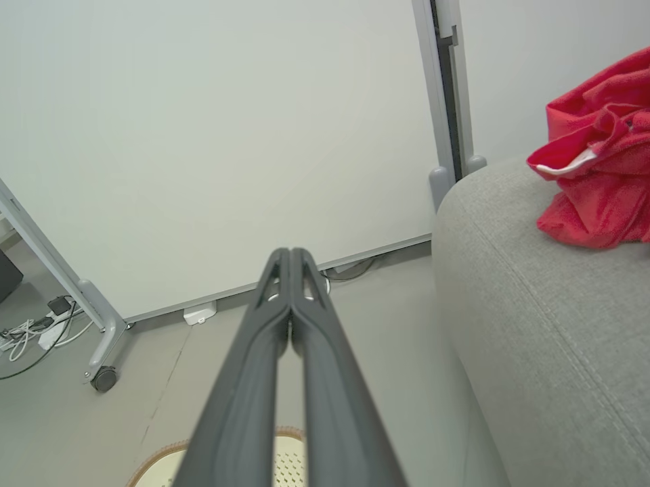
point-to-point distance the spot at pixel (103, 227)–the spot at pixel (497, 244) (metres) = 0.836
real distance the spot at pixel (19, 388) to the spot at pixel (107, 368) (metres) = 0.416
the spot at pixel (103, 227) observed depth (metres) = 0.763
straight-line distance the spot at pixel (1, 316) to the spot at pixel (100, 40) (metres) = 1.688
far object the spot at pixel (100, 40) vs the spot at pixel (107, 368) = spot at pixel (107, 368)
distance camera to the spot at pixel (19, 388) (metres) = 0.915
